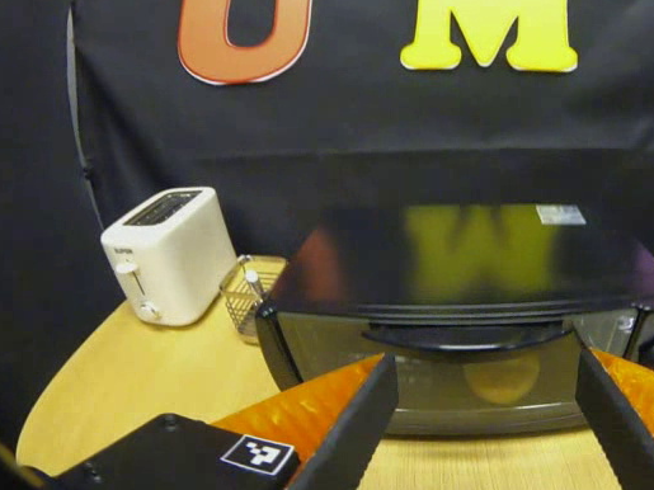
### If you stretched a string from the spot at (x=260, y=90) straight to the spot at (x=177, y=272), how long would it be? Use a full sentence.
Measured point to point, the spot at (x=260, y=90) and the spot at (x=177, y=272) are 37 centimetres apart.

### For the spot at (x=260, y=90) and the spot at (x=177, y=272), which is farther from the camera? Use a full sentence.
Ranking the spot at (x=260, y=90) and the spot at (x=177, y=272) by depth, the farther comes out as the spot at (x=260, y=90).

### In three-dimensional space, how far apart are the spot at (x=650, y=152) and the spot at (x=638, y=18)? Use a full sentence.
The distance separating the spot at (x=650, y=152) and the spot at (x=638, y=18) is roughly 30 centimetres.

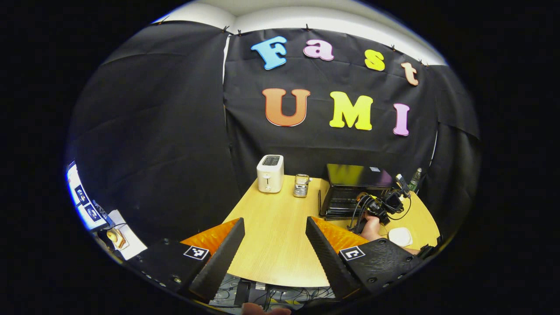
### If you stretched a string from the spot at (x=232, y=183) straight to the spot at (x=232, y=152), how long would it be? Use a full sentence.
Measured point to point, the spot at (x=232, y=183) and the spot at (x=232, y=152) are 27 centimetres apart.

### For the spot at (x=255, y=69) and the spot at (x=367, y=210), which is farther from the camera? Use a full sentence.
Ranking the spot at (x=255, y=69) and the spot at (x=367, y=210) by depth, the farther comes out as the spot at (x=255, y=69).

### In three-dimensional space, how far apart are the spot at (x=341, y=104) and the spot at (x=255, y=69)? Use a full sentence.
The distance separating the spot at (x=341, y=104) and the spot at (x=255, y=69) is roughly 62 centimetres.

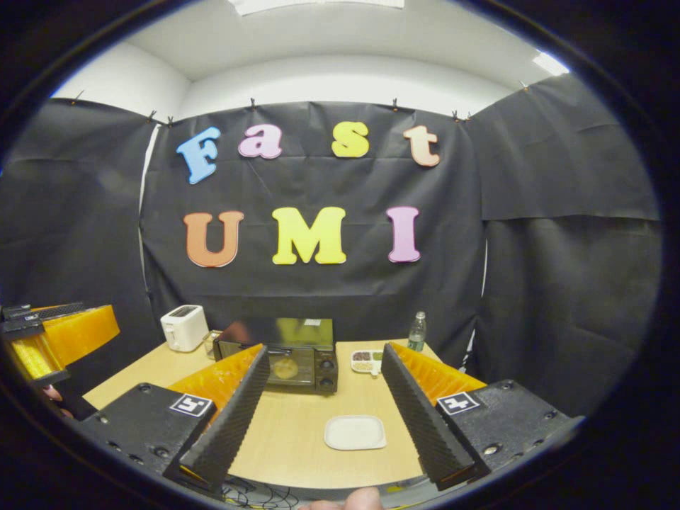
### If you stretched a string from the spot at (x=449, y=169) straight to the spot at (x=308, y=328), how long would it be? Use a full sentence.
Measured point to point, the spot at (x=449, y=169) and the spot at (x=308, y=328) are 113 centimetres apart.

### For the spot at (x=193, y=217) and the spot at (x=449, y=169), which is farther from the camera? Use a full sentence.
Ranking the spot at (x=193, y=217) and the spot at (x=449, y=169) by depth, the farther comes out as the spot at (x=449, y=169).

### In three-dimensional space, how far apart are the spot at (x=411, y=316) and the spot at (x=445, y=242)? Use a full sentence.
The distance separating the spot at (x=411, y=316) and the spot at (x=445, y=242) is roughly 46 centimetres.

